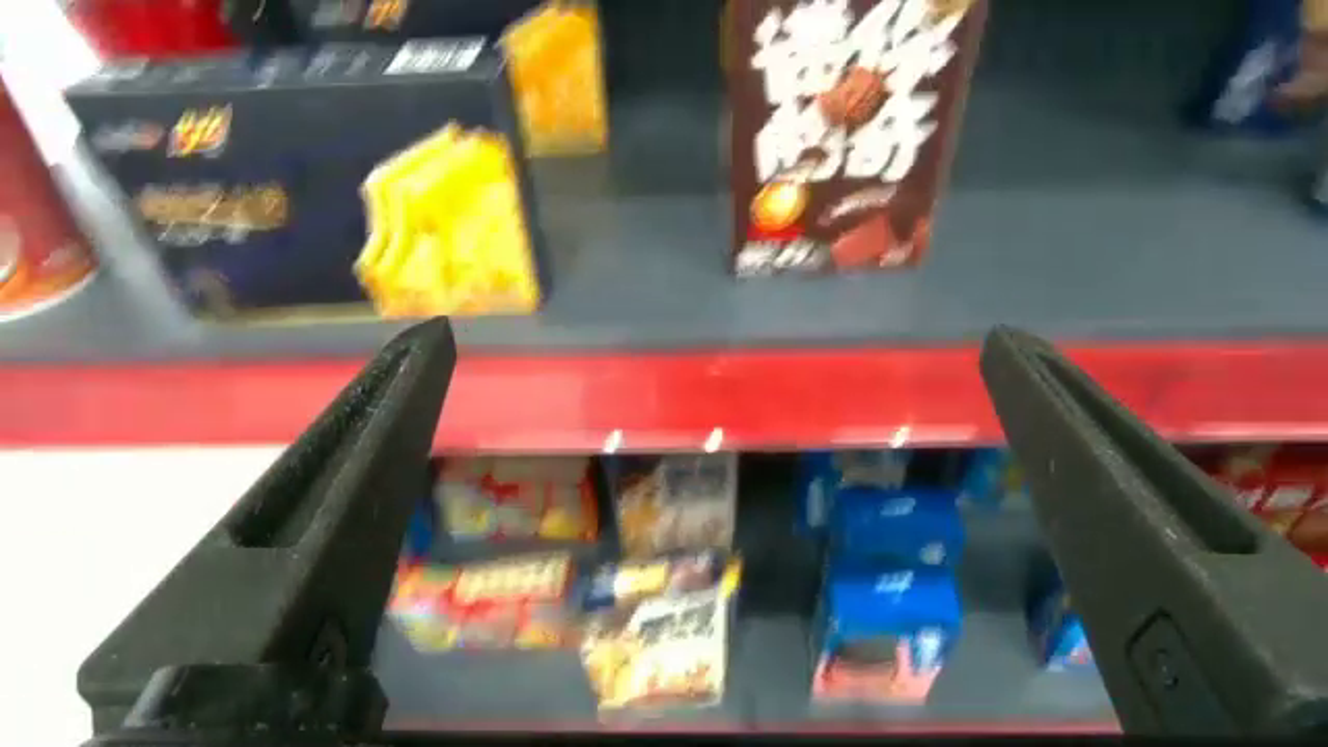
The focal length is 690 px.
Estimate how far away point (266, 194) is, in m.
0.27
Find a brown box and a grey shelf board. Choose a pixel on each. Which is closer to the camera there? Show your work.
Brown box: at (851, 69), depth ≈ 25.6 cm
Grey shelf board: at (1127, 229), depth ≈ 34.8 cm
Comparison: 25.6 < 34.8
Closer: brown box
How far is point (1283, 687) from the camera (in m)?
0.06
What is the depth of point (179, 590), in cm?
7.0
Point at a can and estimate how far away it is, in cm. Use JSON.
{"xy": [48, 260], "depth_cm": 30.3}
